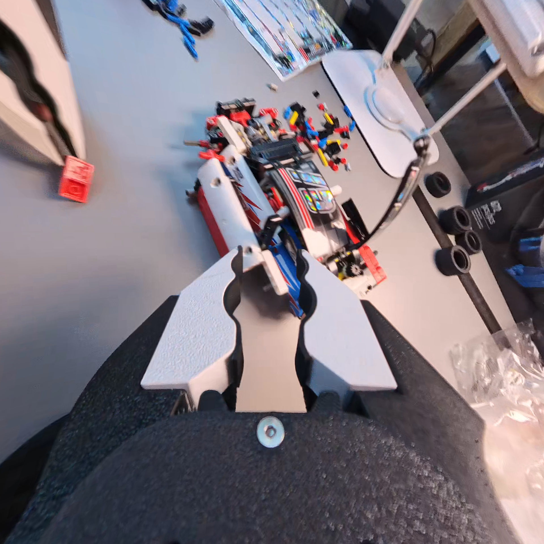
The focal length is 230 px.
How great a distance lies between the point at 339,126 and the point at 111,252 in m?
0.336

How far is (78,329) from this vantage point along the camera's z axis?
170 mm

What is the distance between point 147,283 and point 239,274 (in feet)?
0.367

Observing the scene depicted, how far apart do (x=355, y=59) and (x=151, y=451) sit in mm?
541

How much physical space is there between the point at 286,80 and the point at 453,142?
2.257 m

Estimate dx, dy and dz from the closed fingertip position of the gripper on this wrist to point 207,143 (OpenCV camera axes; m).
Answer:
(-0.064, -0.113, 0.075)

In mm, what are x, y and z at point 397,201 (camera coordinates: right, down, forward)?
(87, -49, 157)

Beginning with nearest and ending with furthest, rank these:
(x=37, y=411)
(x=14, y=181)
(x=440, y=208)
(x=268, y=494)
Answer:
(x=268, y=494) → (x=37, y=411) → (x=14, y=181) → (x=440, y=208)

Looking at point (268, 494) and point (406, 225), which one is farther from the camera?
point (406, 225)

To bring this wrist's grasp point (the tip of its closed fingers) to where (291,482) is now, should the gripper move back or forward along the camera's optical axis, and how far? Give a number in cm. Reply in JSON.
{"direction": "back", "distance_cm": 11.0}

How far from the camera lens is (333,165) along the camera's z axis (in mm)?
305

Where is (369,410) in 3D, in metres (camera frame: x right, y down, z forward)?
(0.024, 0.035, 0.057)

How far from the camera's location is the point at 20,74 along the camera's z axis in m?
0.169

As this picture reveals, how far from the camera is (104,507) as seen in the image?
0.131 feet

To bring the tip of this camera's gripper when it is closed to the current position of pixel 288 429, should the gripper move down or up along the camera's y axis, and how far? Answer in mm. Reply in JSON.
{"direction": "down", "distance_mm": 49}

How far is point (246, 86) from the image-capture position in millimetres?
287

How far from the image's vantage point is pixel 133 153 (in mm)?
216

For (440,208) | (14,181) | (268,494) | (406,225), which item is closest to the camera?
(268,494)

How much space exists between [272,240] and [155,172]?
0.443 ft

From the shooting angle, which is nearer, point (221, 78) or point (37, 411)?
point (37, 411)

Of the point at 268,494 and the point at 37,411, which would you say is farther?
the point at 37,411

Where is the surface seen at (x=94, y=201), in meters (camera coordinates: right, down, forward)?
(-0.151, -0.060, 0.194)

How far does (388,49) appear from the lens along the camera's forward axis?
1.168ft

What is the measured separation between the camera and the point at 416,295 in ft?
1.012

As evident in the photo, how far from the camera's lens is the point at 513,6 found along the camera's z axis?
8.15 inches

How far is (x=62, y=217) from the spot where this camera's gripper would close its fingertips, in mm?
173
